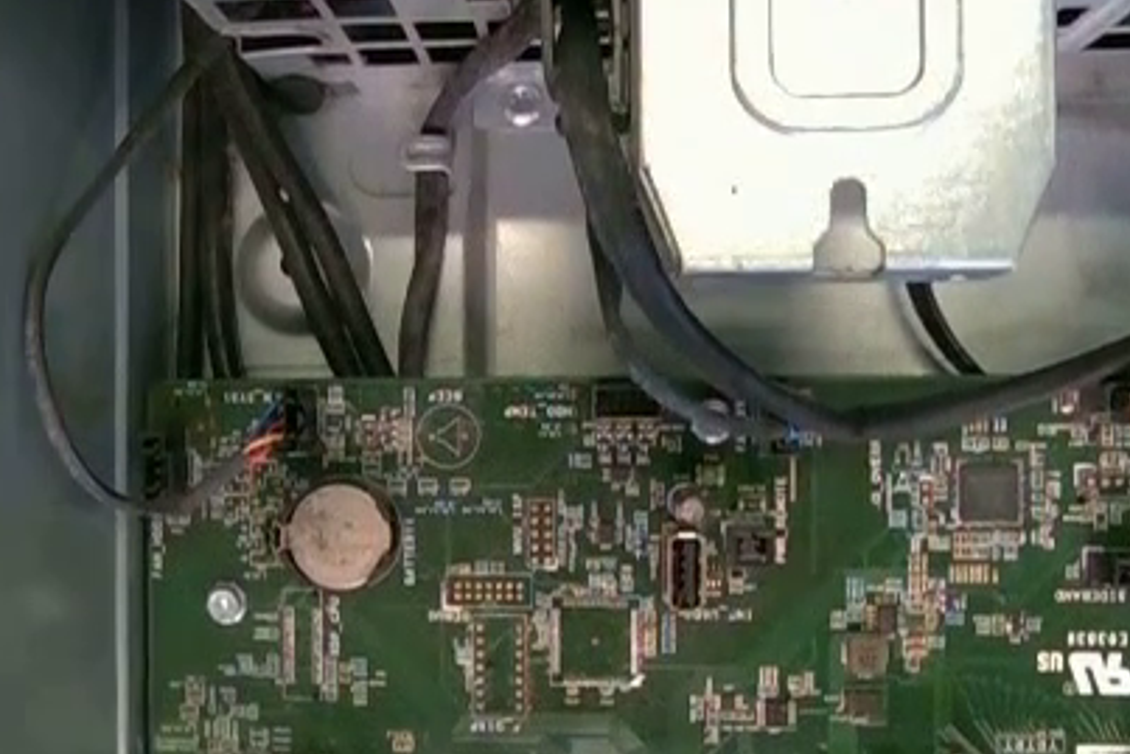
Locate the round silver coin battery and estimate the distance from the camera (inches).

(343, 531), 8.3 inches

